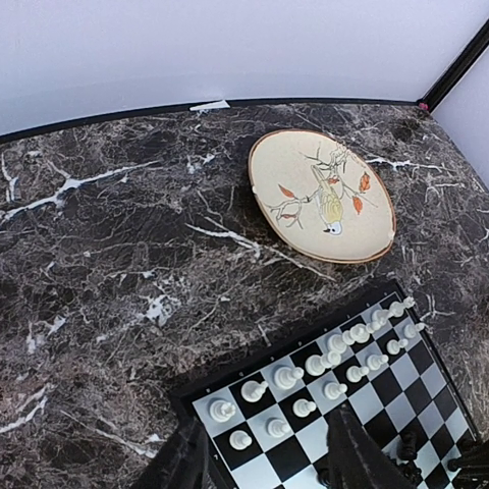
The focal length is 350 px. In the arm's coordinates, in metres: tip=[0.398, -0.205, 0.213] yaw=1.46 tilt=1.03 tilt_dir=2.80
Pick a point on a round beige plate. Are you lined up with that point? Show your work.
Round beige plate: pixel (324, 201)
Spot straight below the gripper: (180, 437)
Error right in the image: about 0.146 m
Error up in the image: about 0.266 m
Image right, in the arm's axes = (cos(yaw), sin(yaw)) = (cos(1.46), sin(1.46)) = (0.111, 0.994)
Image up, in the arm's axes = (-sin(yaw), cos(yaw)) = (-0.994, 0.111)
Move = error right * image right + error up * image up = 0.146 * (0.111, 0.994) + 0.266 * (-0.994, 0.111) = (-0.248, 0.175) m
New position = tip + move = (0.398, -0.205) + (-0.248, 0.175) = (0.150, -0.030) m
Length of the move = sqrt((-0.248)^2 + 0.175^2) = 0.304 m
Lined up (within 0.02 m)? 0.304 >= 0.02, so no
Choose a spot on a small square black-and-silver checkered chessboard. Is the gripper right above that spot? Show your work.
Small square black-and-silver checkered chessboard: pixel (410, 394)
Spot straight below the gripper: (180, 437)
Error right in the image: about 0.227 m
Error up in the image: about 0.035 m
Image right, in the arm's axes = (cos(yaw), sin(yaw)) = (cos(1.46), sin(1.46)) = (0.111, 0.994)
Image up, in the arm's axes = (-sin(yaw), cos(yaw)) = (-0.994, 0.111)
Move = error right * image right + error up * image up = 0.227 * (0.111, 0.994) + 0.035 * (-0.994, 0.111) = (-0.010, 0.230) m
New position = tip + move = (0.398, -0.205) + (-0.010, 0.230) = (0.388, 0.025) m
Length of the move = sqrt((-0.010)^2 + 0.230^2) = 0.230 m
Lined up (within 0.02 m)? 0.230 >= 0.02, so no
